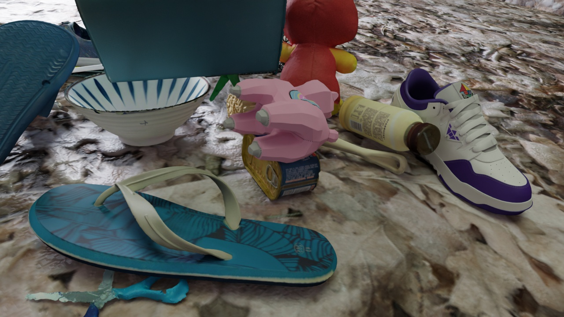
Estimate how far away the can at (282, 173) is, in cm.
49.3
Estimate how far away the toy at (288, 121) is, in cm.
47.2
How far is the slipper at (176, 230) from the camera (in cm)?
37.3
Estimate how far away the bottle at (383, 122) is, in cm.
56.5
